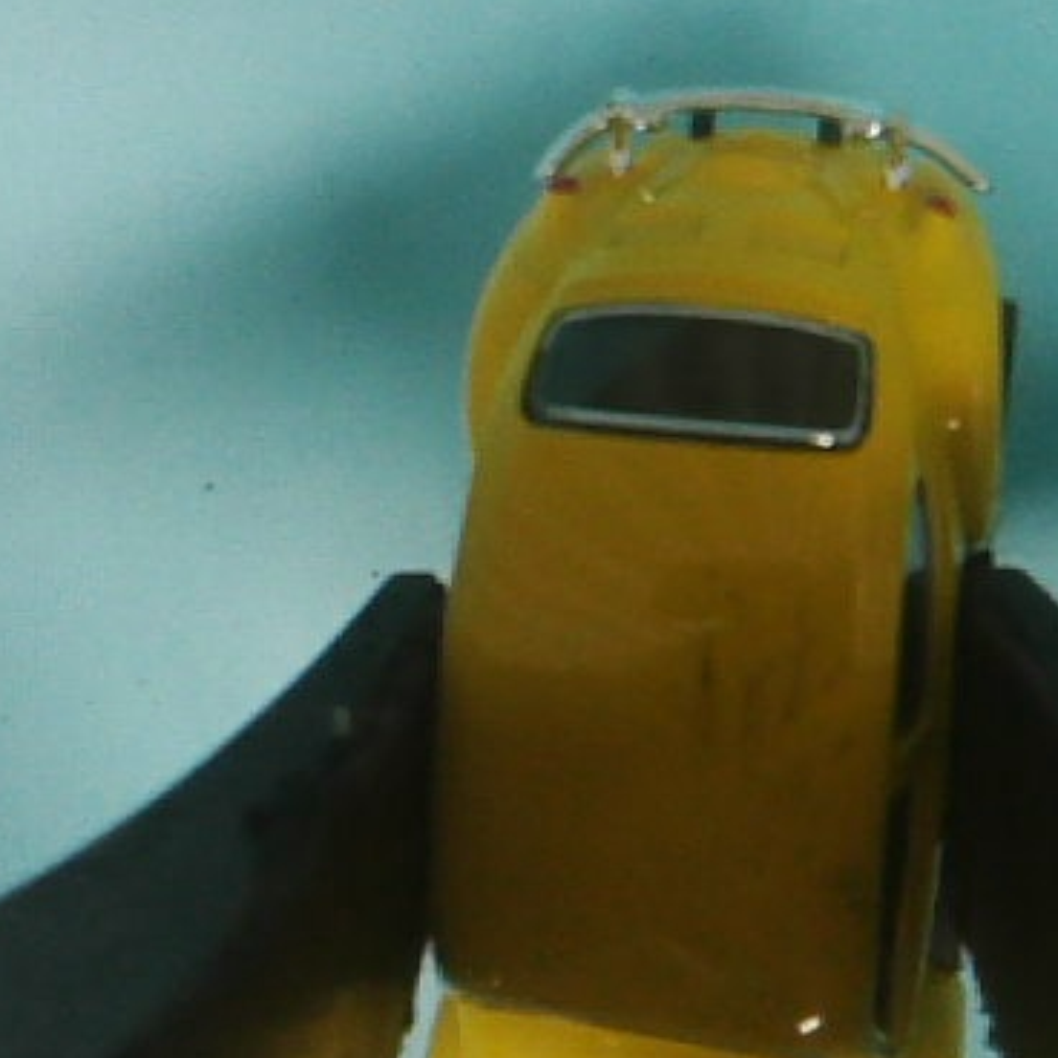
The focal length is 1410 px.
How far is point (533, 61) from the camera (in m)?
0.175
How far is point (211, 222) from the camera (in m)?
0.177
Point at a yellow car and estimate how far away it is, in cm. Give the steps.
Pixel: (737, 389)
Endpoints: (454, 581), (953, 616)
Size in the image = sqrt((953 - 454)**2 + (616 - 581)**2) = 500 px
Real size ~ 3.9 cm
Depth = focal length * real size / size in the image = 1410 * 3.9 / 500 = 11.0 cm
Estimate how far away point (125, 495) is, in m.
0.180
